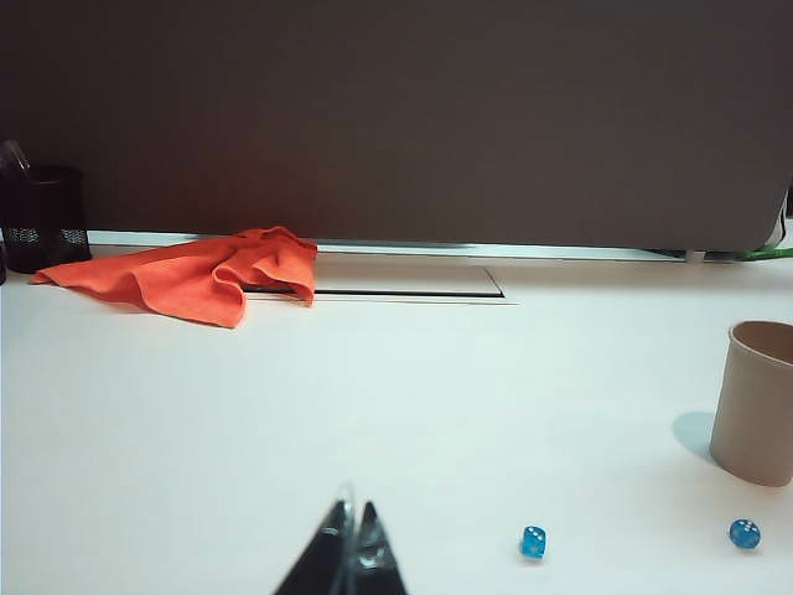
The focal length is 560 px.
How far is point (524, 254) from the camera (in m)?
0.785
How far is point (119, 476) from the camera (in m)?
0.342
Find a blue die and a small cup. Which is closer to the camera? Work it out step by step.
Blue die: pixel (533, 546), depth ≈ 30.6 cm
Small cup: pixel (752, 428), depth ≈ 36.8 cm
Comparison: 30.6 < 36.8
Answer: blue die
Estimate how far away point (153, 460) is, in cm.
35.7
